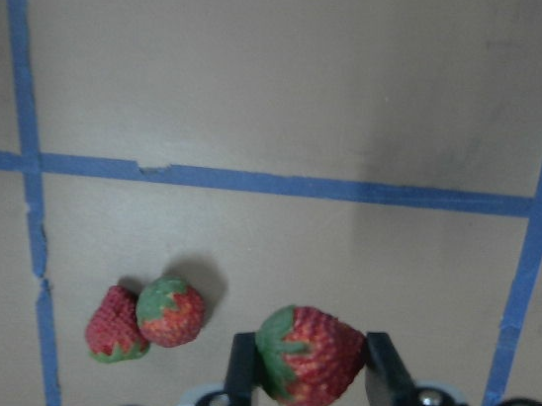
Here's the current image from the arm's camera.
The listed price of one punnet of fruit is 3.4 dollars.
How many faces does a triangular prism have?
Five faces
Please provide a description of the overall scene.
The photo shows a pale, flat surface marked with intersecting strips of blue tape. Two red and green objects resembling strawberries rest together toward the lower left. A third such object is positioned between the dark fingers of a gripper at the bottom edge.
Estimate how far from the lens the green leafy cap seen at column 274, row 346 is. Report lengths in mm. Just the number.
135
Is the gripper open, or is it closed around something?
The gripper is closed around a red and green object resembling a strawberry.
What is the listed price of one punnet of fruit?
The listed price of one punnet of fruit is 3.4 dollars.
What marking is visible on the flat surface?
Lines of blue tape
